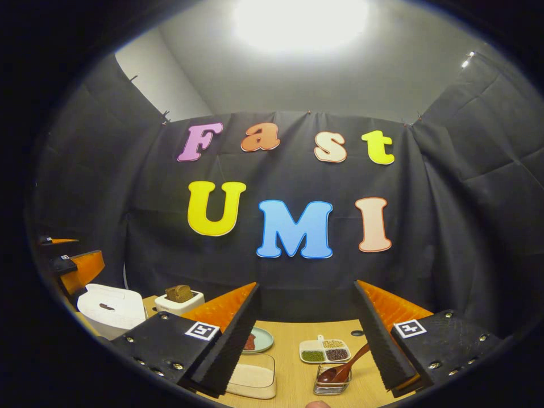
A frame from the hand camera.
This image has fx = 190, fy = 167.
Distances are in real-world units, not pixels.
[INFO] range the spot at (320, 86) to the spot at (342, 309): 2230 mm
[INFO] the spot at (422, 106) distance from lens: 1260 mm
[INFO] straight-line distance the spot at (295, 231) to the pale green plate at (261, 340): 558 mm
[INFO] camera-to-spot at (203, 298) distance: 608 mm
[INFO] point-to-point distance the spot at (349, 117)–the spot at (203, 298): 1433 mm
